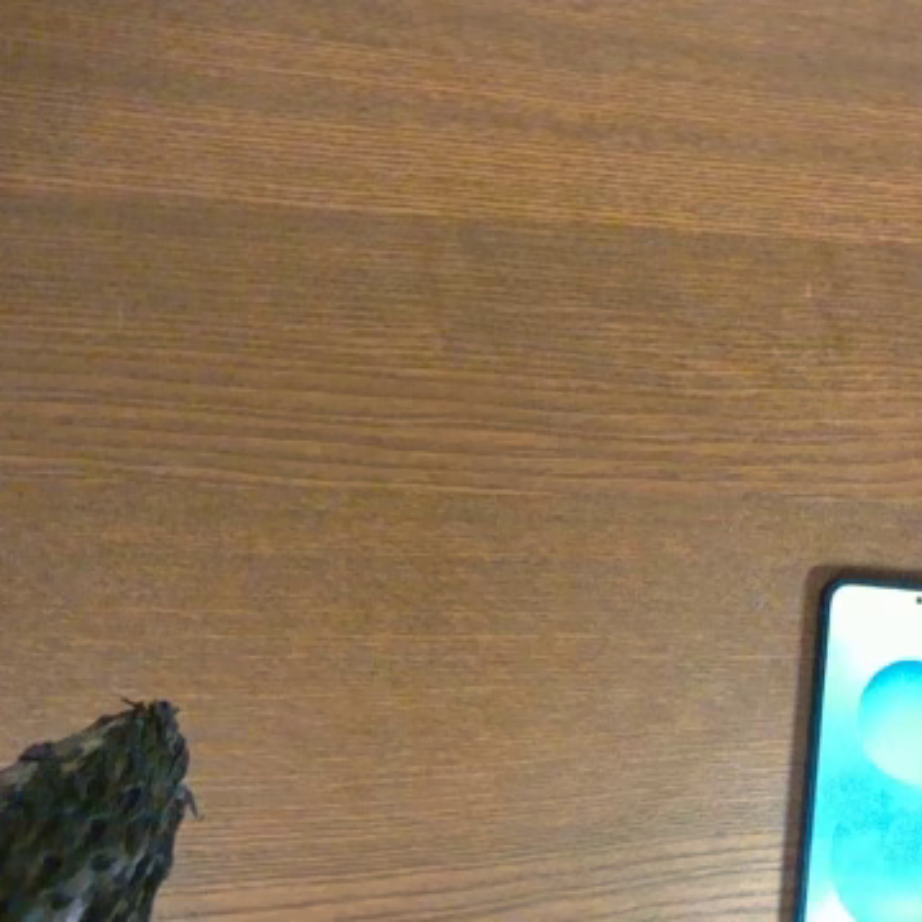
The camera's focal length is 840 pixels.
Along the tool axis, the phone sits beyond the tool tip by 189mm.
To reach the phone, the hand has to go right.
